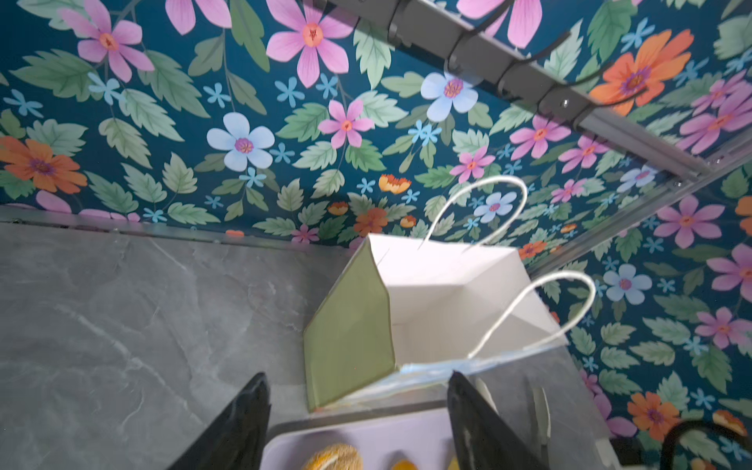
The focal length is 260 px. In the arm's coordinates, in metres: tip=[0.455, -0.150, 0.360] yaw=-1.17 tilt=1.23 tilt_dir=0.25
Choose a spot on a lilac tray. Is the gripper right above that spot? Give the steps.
Lilac tray: at (413, 436)
Where the gripper would land: (251, 464)
Offset right in the image ≈ 0.236 m
Offset up in the image ≈ 0.035 m
Image right, in the arm's axes = (cos(yaw), sin(yaw)) = (cos(-1.17), sin(-1.17)) = (0.390, -0.921)
Image up, in the arm's axes = (-sin(yaw), cos(yaw)) = (0.921, 0.390)
Move = offset right * image right + offset up * image up = 0.236 * (0.390, -0.921) + 0.035 * (0.921, 0.390) = (0.124, -0.204) m
Target = tip + move = (0.455, -0.150) + (0.124, -0.204) = (0.579, -0.354) m
Length of the move = sqrt(0.124^2 + (-0.204)^2) = 0.239 m
Lined up (within 0.02 m)? 0.239 >= 0.02, so no
